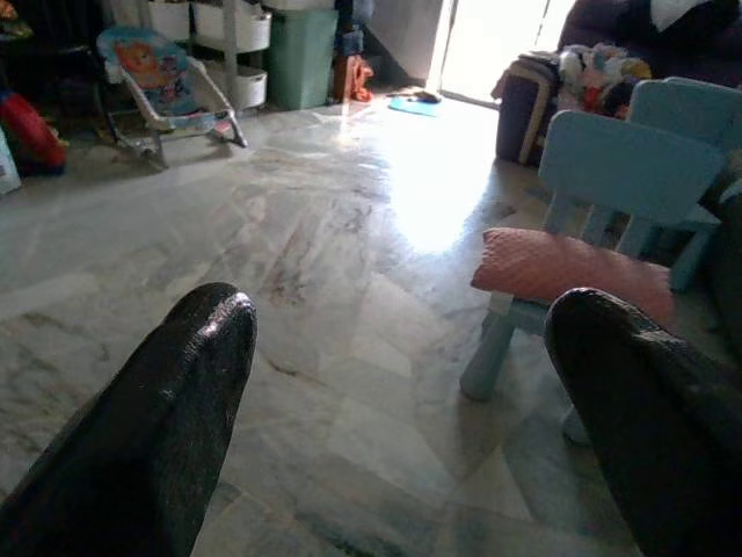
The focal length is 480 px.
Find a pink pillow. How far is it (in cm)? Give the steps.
Location: (526, 263)
Opposite edges: (482, 255), (669, 290)
Apparent size = sqrt((669 - 482)**2 + (290 - 255)**2) = 190 px
Physical size ~ 40.1 cm
Depth = focal length * physical size / apparent size = 480 * 40.1 / 190 = 101.3 cm
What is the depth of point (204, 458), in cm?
7.7
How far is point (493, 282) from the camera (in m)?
1.037
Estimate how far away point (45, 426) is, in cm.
95.5
